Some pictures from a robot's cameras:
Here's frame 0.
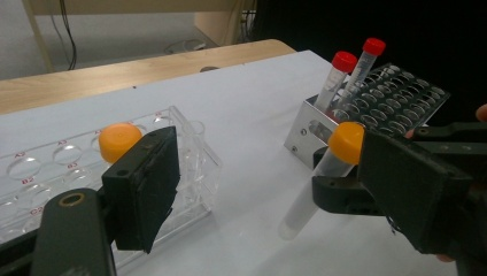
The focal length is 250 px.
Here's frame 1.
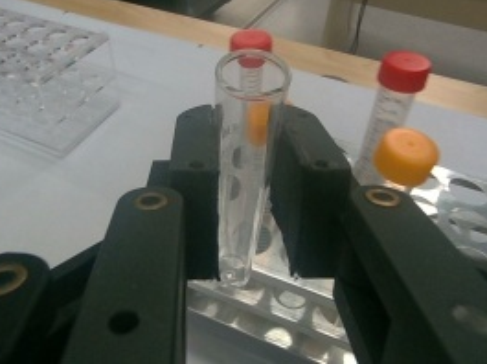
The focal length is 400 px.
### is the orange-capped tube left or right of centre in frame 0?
Left.

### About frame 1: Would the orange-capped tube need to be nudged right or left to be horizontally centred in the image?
Left.

